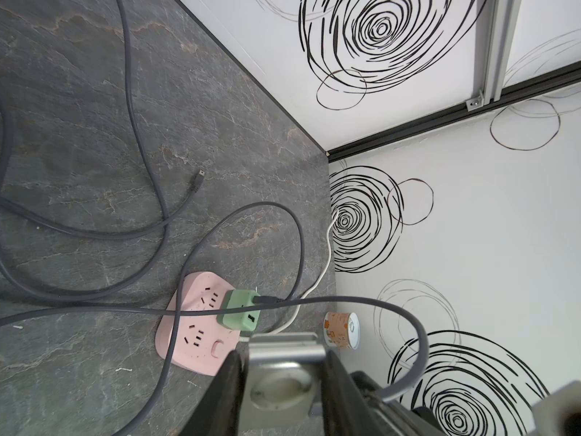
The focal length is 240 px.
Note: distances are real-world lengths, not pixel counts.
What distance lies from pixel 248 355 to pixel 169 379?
0.248 m

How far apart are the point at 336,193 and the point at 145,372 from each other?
2.224ft

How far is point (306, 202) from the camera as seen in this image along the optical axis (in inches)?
23.98

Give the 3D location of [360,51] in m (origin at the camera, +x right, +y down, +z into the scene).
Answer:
(0.140, -0.315, 0.502)

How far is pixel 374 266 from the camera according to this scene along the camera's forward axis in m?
0.697

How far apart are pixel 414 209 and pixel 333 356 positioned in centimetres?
67.0

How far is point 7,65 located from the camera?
195 millimetres

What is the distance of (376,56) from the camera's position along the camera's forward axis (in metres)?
0.512

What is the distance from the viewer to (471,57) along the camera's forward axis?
520 mm

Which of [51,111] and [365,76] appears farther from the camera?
[365,76]

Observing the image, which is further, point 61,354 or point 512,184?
point 512,184

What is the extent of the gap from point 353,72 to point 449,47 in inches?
7.23

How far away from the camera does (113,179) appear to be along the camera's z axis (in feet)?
0.814

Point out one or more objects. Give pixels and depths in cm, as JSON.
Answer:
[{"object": "power strip", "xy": [193, 332], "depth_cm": 26.6}]

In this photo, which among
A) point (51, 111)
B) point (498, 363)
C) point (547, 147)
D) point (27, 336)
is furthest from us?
point (547, 147)

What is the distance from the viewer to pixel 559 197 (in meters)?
0.529

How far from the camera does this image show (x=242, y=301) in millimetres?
286

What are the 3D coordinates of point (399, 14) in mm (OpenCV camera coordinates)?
(192, -336, 440)
